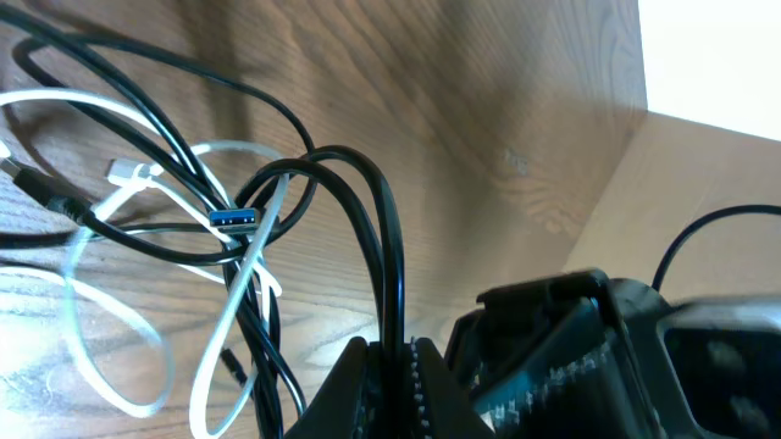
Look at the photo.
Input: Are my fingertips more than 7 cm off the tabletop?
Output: Yep
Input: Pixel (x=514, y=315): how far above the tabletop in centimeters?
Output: About 17.3 cm
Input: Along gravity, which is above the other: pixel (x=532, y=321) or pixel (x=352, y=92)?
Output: Pixel (x=532, y=321)
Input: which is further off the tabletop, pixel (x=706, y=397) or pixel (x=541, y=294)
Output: Pixel (x=706, y=397)
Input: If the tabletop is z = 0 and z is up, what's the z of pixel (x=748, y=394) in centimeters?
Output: About 24.8 cm
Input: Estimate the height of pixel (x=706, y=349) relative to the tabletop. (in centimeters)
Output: About 23.3 cm
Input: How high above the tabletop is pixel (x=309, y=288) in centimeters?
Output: About 0.0 cm
